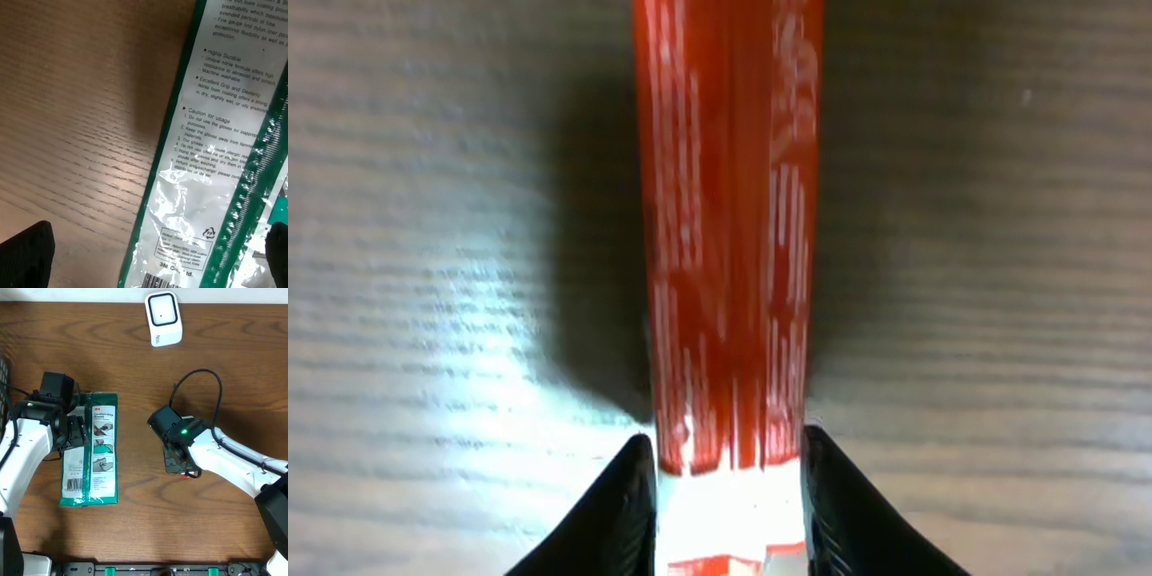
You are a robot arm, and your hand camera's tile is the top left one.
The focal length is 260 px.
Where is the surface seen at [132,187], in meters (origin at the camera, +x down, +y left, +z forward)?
(0.029, 0.008, 0.176)

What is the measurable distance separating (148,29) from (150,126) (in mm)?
57

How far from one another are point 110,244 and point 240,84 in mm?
138

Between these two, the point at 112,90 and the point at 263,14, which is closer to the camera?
the point at 263,14

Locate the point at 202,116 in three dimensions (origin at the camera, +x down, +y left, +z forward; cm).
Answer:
(-1.6, -3.4, 14.7)

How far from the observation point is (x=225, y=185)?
0.155 metres

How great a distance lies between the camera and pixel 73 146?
17.6 cm

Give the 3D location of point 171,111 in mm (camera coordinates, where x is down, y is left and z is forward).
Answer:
(-19, -16, 151)

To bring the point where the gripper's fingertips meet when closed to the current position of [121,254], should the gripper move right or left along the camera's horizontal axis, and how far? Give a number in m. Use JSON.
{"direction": "left", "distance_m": 0.020}

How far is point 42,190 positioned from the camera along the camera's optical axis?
18.6cm

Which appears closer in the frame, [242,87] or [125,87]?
[242,87]

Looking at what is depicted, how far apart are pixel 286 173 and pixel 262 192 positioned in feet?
0.058

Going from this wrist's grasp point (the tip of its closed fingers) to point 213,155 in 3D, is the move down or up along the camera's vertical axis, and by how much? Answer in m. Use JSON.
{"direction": "up", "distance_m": 0.027}

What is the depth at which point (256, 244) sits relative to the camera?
0.521 ft

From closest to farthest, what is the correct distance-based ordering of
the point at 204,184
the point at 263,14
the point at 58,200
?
1. the point at 263,14
2. the point at 204,184
3. the point at 58,200

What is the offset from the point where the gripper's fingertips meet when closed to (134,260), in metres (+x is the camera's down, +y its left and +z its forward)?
(0.046, 0.011, 0.082)

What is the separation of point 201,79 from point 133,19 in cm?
5.4

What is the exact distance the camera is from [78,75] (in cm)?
16.4

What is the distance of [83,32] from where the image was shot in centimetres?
15.8

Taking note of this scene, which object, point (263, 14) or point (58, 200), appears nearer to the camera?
point (263, 14)

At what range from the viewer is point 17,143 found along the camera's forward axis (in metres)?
0.181

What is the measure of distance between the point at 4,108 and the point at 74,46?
0.063 metres

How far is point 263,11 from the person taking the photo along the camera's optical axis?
0.420 ft

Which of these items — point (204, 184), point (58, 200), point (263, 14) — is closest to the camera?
point (263, 14)

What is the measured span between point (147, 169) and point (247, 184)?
0.063m

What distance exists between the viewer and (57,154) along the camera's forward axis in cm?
17.8

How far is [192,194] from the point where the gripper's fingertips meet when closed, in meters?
0.070
